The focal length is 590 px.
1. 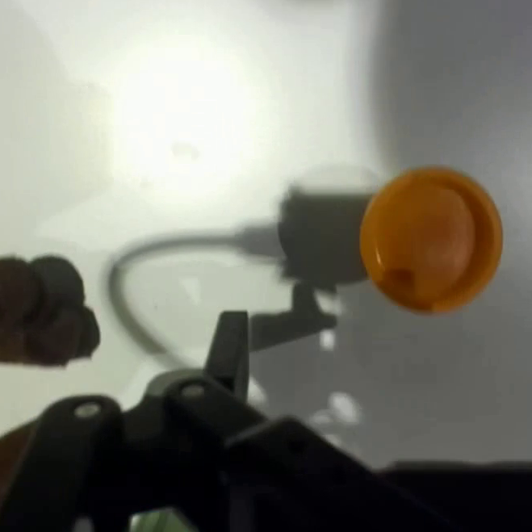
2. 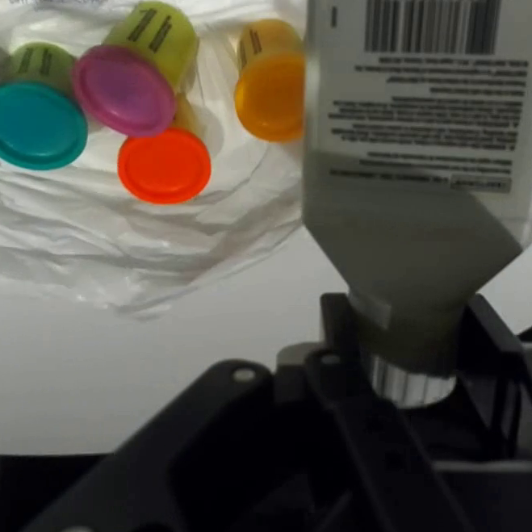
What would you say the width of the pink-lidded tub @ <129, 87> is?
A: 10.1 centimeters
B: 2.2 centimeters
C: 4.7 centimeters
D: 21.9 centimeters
C
